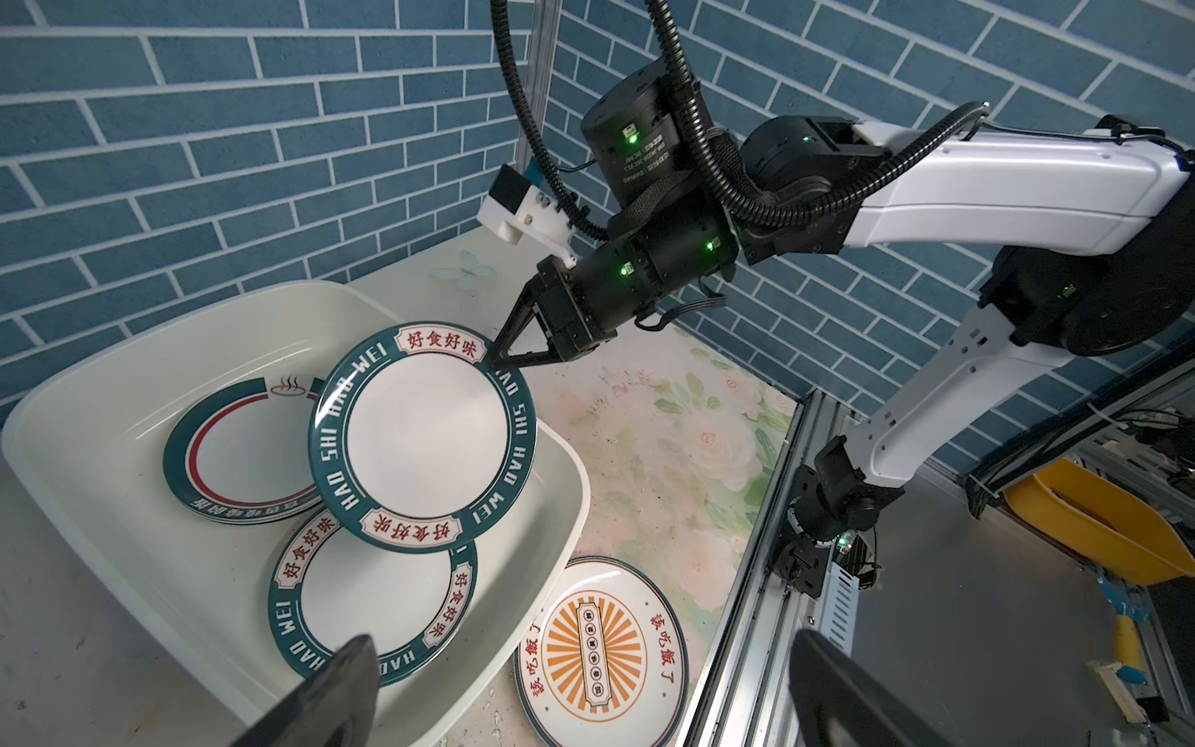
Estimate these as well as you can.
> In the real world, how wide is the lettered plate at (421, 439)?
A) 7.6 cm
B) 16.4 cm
B
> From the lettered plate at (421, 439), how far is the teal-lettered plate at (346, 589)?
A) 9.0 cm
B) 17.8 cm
B
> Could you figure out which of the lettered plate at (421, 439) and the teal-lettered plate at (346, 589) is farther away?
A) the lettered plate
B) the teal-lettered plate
B
